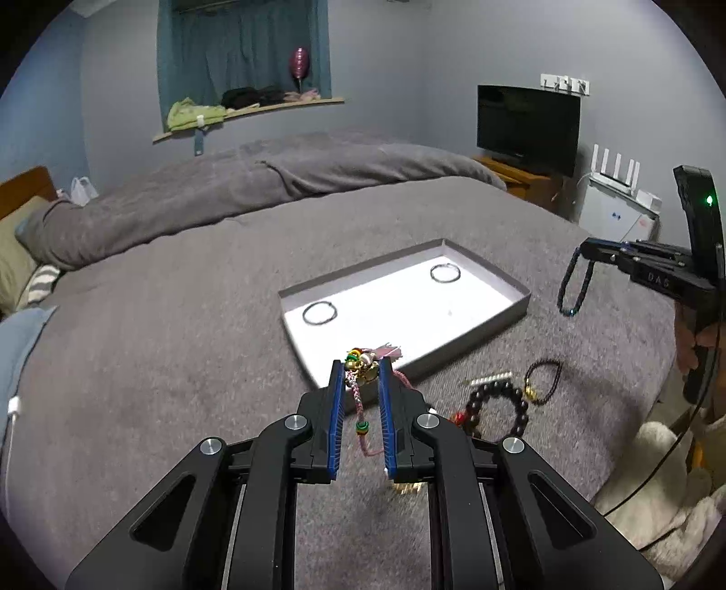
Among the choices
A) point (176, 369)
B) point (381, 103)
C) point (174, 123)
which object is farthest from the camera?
point (381, 103)

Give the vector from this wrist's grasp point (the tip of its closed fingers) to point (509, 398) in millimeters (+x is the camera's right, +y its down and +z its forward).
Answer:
(156, 70, 125)

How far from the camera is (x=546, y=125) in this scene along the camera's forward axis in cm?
101.4

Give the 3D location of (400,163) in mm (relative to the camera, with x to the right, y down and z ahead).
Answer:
(125, -452, 843)

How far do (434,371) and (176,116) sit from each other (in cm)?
244.6

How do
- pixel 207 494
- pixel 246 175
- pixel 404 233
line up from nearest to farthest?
pixel 207 494 < pixel 404 233 < pixel 246 175

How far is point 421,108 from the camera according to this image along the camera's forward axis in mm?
2254

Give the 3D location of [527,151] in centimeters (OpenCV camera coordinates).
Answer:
(93.1, -83.8, 121.7)

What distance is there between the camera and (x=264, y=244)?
0.571 metres

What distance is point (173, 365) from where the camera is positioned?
314 mm

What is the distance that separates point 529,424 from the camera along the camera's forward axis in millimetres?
239

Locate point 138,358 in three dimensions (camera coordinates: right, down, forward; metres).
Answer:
(-0.345, 0.090, 0.320)

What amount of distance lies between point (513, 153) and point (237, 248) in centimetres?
157.3

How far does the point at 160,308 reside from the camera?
41.2 cm

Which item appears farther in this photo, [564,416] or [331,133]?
[331,133]

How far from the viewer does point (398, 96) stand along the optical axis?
2.121 meters

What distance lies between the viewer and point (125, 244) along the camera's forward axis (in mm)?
635

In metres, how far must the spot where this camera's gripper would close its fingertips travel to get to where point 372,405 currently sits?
0.145

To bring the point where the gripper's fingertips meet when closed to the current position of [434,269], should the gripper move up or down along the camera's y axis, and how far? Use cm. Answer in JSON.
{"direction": "up", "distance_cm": 8.4}

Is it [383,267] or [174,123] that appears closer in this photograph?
[383,267]

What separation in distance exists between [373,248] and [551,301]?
32.5 centimetres

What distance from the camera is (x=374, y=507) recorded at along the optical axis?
0.184 m

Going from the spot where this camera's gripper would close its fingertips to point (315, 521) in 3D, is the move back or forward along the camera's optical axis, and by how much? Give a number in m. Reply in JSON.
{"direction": "forward", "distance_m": 0.042}

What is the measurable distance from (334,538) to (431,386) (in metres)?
0.175

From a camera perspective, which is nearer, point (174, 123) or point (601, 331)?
point (601, 331)

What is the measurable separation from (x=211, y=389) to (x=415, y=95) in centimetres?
289.3

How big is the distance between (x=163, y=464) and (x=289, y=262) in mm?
394
